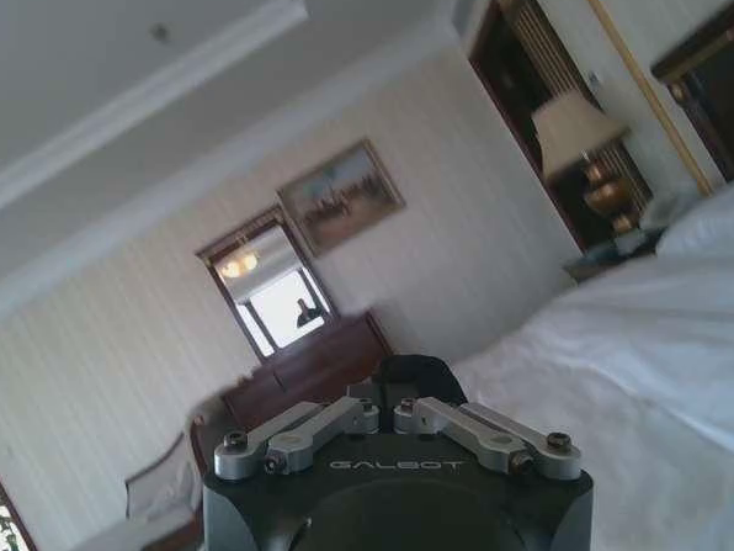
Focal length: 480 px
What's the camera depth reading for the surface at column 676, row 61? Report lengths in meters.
Approx. 1.74 m
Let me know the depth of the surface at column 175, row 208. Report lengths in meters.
Approx. 3.70 m
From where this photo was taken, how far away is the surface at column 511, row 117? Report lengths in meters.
Approx. 3.49 m
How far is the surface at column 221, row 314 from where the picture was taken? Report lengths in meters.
Approx. 3.68 m
